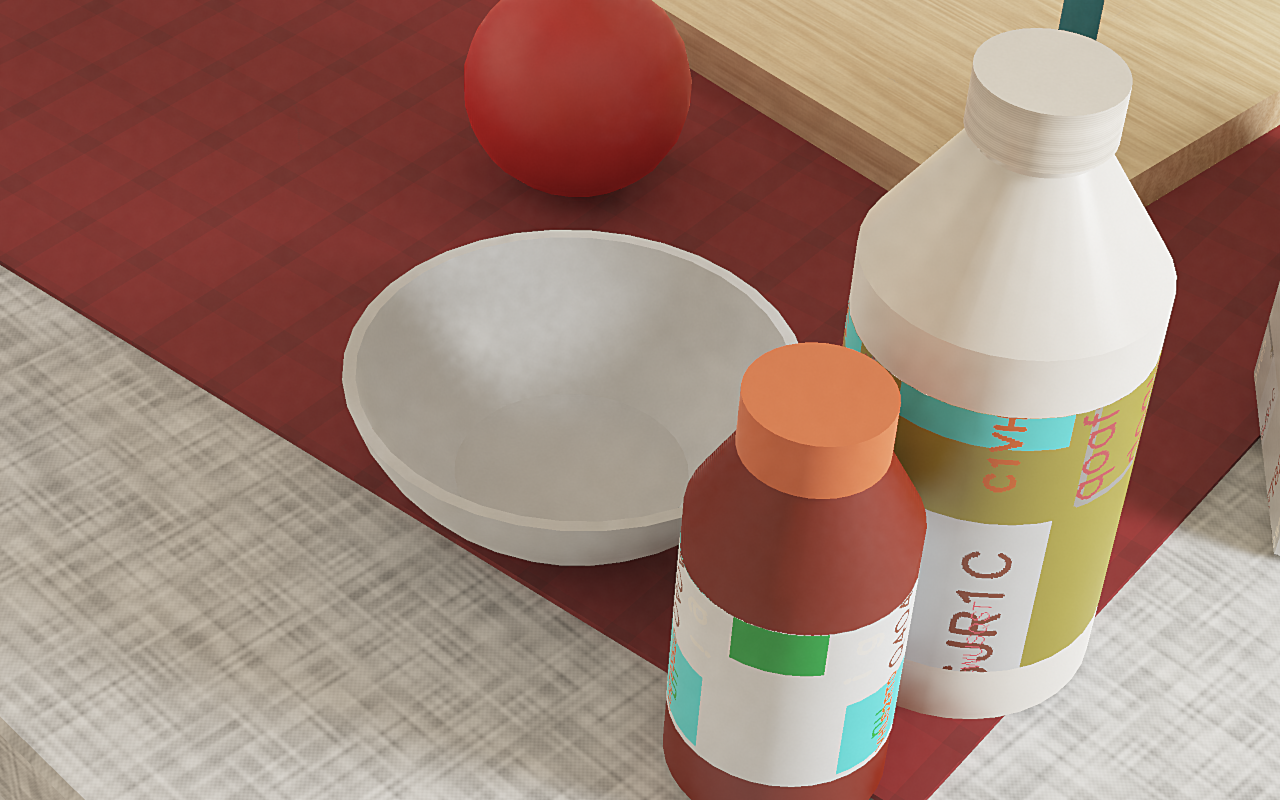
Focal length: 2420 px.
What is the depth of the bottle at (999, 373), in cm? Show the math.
Physical span: about 6.2 cm
Endpoints: (844, 336), (1146, 409)
Span in the image = sqrt((1146 - 844)^2 + (409 - 336)^2) = 311 px
Distance = focal length * physical span / span in the image = 2420 * 6.2 / 311 = 48.2 cm
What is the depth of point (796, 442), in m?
0.441
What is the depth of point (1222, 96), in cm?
69.2
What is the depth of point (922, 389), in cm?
47.2
